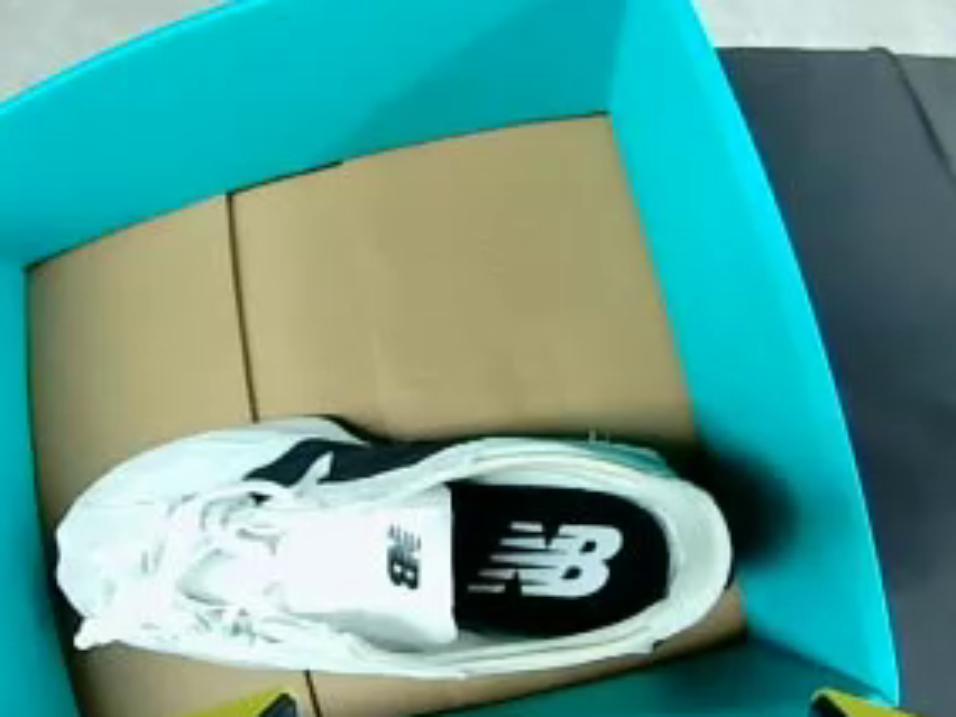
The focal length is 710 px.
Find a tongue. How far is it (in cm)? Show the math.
Position in the image: (365, 573)
Edge pixels: (362, 510), (368, 637)
Size in the image = sqrt((368 - 362)**2 + (637 - 510)**2) = 127 px
True size ~ 4.4 cm
Distance from the camera = focal length * true size / size in the image = 710 * 4.4 / 127 = 24.6 cm
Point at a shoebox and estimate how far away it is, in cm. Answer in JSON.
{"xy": [442, 190], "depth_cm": 34.2}
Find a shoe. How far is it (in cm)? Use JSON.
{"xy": [297, 543], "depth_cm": 23.2}
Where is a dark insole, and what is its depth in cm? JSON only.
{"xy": [553, 560], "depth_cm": 27.9}
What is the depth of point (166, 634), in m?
0.229
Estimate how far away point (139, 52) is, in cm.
20.9
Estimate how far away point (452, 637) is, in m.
0.228
